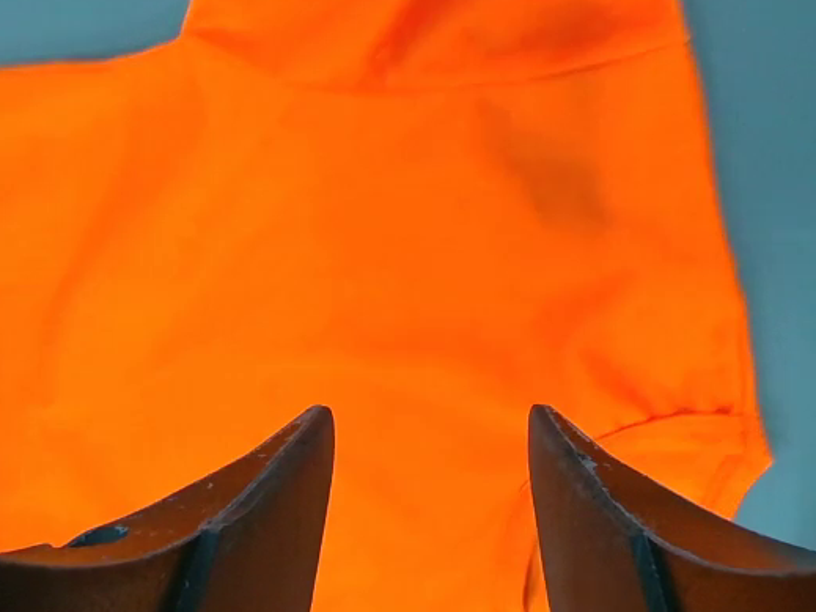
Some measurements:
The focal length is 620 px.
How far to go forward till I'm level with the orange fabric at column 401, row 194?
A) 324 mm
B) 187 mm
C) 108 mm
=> C
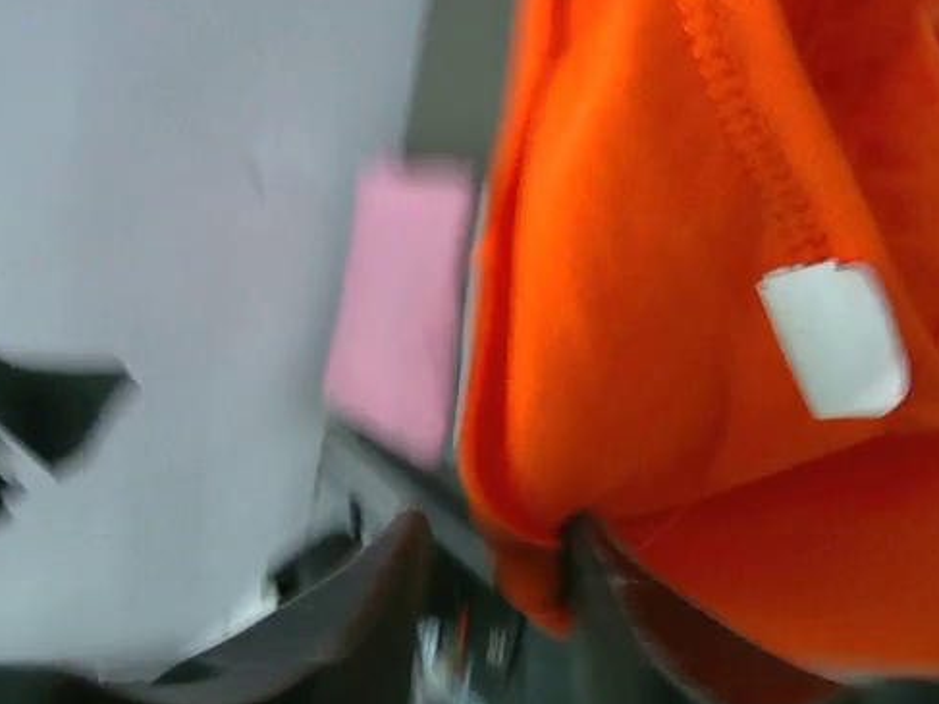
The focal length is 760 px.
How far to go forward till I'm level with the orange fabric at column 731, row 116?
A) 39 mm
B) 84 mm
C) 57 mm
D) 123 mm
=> C
